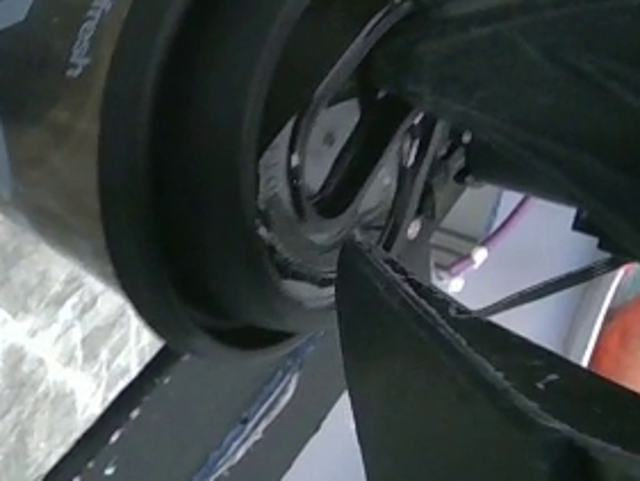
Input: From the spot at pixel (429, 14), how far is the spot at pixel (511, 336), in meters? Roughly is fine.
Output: 0.08 m
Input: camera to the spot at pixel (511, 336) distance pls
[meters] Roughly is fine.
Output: I'd say 0.11 m.
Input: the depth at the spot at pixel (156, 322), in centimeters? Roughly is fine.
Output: Somewhere near 15 cm.
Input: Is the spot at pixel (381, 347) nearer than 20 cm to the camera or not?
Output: yes
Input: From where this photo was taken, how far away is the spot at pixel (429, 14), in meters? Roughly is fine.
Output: I'd say 0.17 m.
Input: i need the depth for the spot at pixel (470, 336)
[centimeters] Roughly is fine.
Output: It's about 11 cm away.
